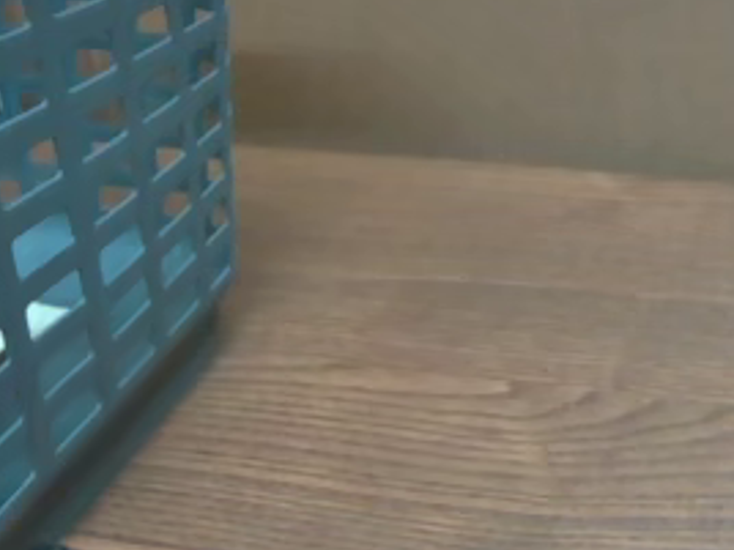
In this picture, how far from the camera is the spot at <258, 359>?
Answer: The spot at <258, 359> has a depth from the camera of 44.3 cm.
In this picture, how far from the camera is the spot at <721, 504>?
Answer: The spot at <721, 504> has a depth from the camera of 32.3 cm.
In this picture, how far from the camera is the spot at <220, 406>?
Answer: The spot at <220, 406> has a depth from the camera of 41.3 cm.
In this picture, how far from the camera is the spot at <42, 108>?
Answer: The spot at <42, 108> has a depth from the camera of 28.4 cm.
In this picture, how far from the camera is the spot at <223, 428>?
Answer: The spot at <223, 428> has a depth from the camera of 39.9 cm.
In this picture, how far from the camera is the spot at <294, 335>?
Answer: The spot at <294, 335> has a depth from the camera of 46.0 cm.
